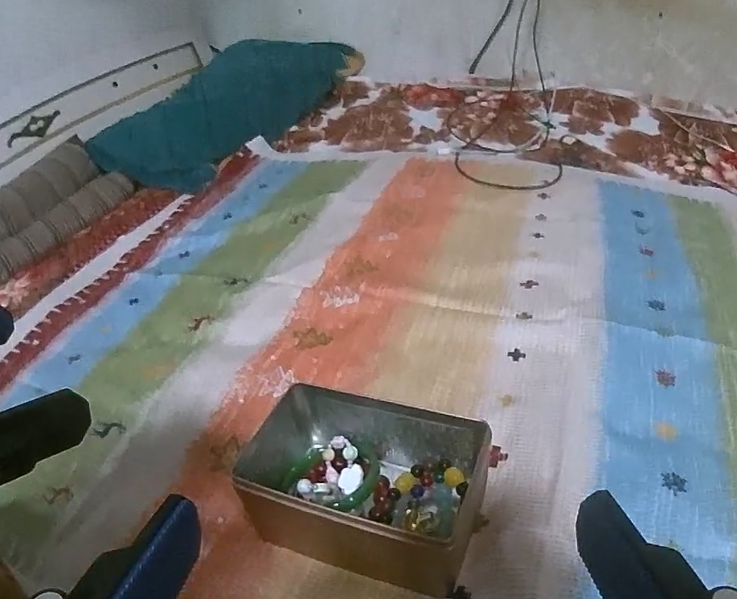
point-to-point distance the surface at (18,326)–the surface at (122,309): 0.182 m
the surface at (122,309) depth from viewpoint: 0.571 m
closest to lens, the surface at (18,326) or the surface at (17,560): the surface at (17,560)
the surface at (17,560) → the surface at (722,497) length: 0.553 m
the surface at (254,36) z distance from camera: 1.237 m
